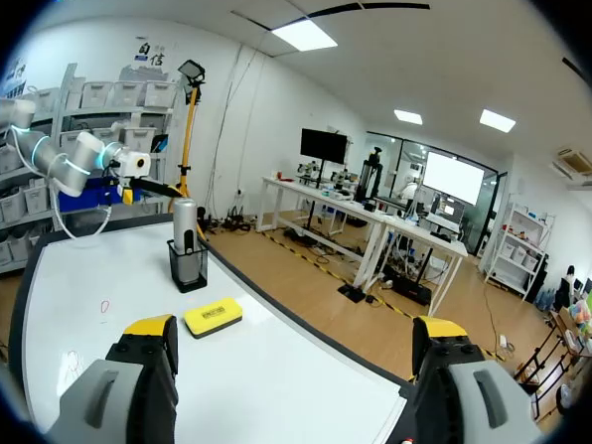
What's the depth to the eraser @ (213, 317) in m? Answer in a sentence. In this image, the depth of the eraser @ (213, 317) is roughly 0.32 metres.
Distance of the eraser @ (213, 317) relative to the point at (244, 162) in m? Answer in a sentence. The vector from the point at (244, 162) to the eraser @ (213, 317) has a length of 2.86 metres.
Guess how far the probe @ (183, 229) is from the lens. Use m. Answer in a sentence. The range from the camera to the probe @ (183, 229) is 0.37 metres.
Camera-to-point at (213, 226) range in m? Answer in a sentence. The point at (213, 226) appears at a camera distance of 2.66 metres.
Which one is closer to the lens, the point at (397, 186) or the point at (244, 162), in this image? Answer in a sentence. The nearer to the camera, of the point at (397, 186) and the point at (244, 162), is the point at (244, 162).
